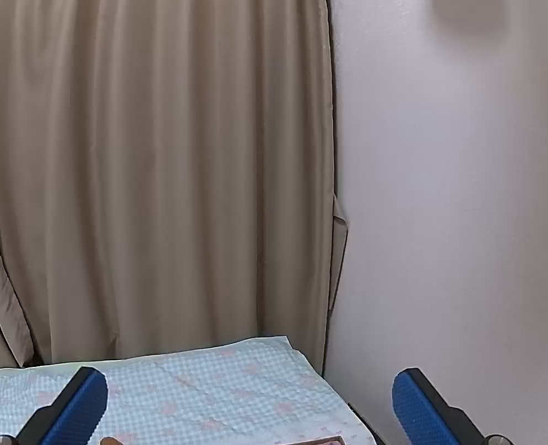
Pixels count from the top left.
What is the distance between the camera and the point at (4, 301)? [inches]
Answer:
29.7
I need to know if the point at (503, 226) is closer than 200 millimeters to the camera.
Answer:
No
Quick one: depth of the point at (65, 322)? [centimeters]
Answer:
87.2
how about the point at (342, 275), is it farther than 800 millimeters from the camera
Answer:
Yes
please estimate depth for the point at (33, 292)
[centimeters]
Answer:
85.5
